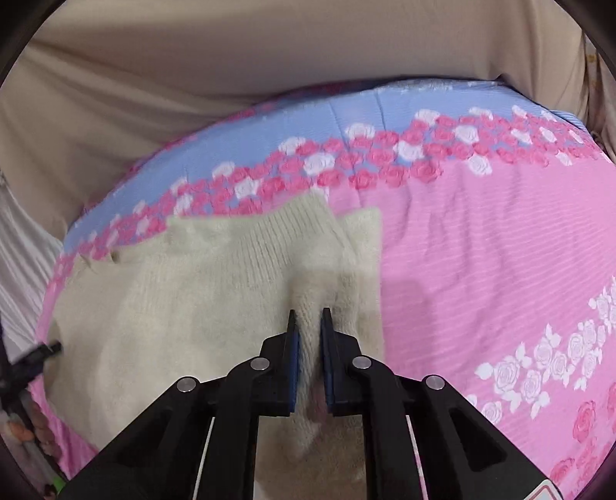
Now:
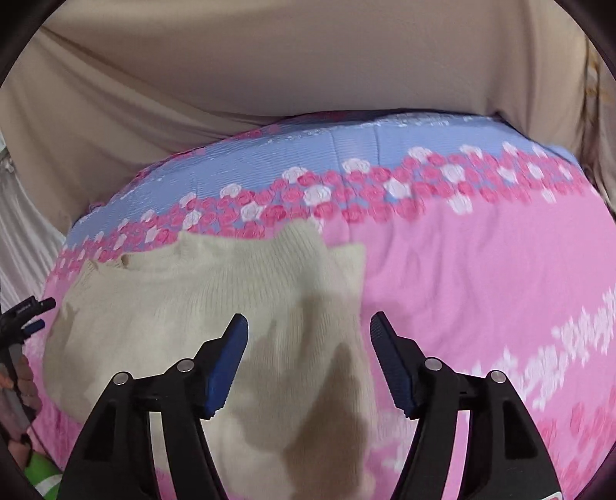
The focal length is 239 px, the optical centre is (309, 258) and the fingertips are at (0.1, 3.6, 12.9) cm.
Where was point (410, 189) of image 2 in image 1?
[422, 151]
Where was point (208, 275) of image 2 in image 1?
[199, 260]
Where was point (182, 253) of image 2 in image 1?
[172, 240]
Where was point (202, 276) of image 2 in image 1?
[193, 262]
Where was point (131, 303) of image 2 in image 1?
[121, 300]
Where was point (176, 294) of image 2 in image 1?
[167, 283]
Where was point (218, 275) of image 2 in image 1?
[209, 259]
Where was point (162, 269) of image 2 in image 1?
[152, 260]
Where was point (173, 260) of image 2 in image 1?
[163, 249]
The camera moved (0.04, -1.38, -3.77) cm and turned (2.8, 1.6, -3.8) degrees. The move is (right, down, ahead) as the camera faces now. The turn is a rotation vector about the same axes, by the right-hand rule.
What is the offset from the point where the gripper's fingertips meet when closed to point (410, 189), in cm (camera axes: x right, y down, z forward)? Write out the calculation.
In image 1: (422, 151)
Lens distortion: too large to triangulate
Estimated depth ≈ 27.2 cm
Right of the camera ≈ 12.6 cm
Down from the camera ≈ -8.7 cm
Offset = (right, down, depth) − fingertips = (12.6, -8.7, 27.2) − (0.1, 3.6, 12.9) = (12.5, -12.3, 14.3) cm
If I closed now, would that point be between the fingertips? no
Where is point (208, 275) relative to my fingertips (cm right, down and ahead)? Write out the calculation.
In image 1: (199, 260)
Lens distortion: too large to triangulate
Estimated depth ≈ 24.3 cm
Right of the camera ≈ -10.9 cm
Down from the camera ≈ 1.8 cm
Offset = (right, down, depth) − fingertips = (-10.9, 1.8, 24.3) − (0.1, 3.6, 12.9) = (-11.0, -1.8, 11.4) cm
If I closed now, would that point be between the fingertips? no
